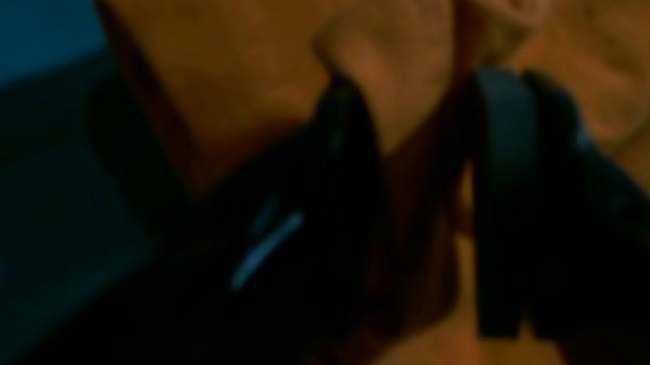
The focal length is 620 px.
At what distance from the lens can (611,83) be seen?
150 millimetres

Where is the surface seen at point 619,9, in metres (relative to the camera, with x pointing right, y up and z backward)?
(0.078, 0.046, -0.152)

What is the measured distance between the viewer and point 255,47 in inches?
5.16

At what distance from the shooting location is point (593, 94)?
0.490ft

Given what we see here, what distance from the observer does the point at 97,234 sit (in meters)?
0.147

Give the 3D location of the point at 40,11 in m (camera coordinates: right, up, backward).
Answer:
(-0.058, 0.036, -0.143)

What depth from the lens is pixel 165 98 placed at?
5.18 inches

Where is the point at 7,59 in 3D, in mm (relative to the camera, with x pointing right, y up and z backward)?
(-64, 26, -143)

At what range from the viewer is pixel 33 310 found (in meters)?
0.145

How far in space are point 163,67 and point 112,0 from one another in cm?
1.5

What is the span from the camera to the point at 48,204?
0.476 ft

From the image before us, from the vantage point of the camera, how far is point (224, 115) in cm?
12.9

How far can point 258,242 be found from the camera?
79 mm

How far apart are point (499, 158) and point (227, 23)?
0.069m

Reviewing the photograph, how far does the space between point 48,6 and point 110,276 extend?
60 mm
